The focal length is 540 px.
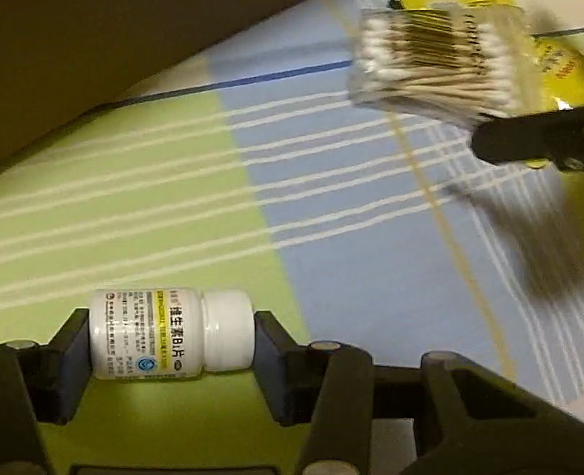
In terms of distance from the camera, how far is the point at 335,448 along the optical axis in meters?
0.072

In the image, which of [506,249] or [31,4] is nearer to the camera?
[31,4]

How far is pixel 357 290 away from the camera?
0.629ft

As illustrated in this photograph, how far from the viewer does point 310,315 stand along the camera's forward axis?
18.4 centimetres

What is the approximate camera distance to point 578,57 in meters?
0.244

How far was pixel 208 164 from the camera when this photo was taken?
199 mm

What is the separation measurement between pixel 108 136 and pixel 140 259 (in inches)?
2.06

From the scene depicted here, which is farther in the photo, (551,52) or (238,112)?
(551,52)

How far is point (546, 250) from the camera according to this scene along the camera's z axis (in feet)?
0.713

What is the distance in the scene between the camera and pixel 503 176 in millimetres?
228

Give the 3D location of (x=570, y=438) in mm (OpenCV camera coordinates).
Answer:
(44, 30, 69)

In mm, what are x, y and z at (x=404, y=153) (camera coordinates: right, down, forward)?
(48, -34, 220)

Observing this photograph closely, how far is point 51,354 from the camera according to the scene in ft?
0.348

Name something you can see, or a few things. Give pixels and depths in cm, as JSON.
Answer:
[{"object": "checked cloth", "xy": [56, 237], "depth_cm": 17.4}, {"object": "pill bottle", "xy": [171, 334], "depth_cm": 14.0}]

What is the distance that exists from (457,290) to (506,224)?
4.2 cm

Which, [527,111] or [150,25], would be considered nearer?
[150,25]

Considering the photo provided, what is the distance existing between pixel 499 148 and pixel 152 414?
0.144 metres

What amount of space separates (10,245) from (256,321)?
9.3 cm
